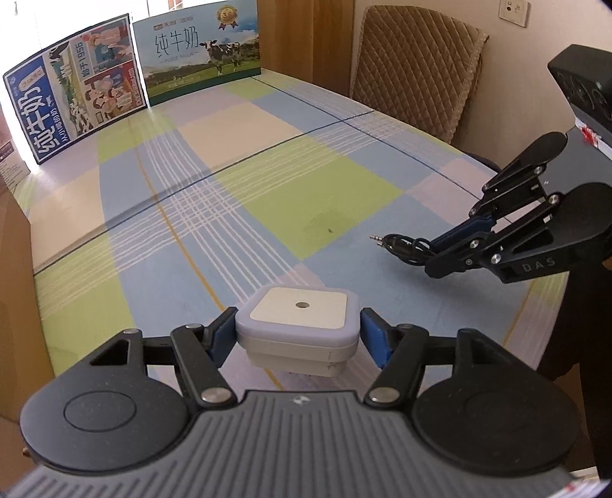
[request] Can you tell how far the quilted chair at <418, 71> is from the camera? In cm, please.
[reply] That's 69.7 cm.
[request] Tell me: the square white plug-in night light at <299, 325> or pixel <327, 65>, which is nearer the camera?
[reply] Going with the square white plug-in night light at <299, 325>.
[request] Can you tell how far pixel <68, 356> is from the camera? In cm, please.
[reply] Around 16.9 cm.
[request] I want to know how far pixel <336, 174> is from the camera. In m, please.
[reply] It's 0.324 m away.
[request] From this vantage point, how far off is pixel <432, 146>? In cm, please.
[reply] Pixel <432, 146> sits about 37.5 cm away.
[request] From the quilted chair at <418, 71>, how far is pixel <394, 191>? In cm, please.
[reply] Looks like 65.7 cm.
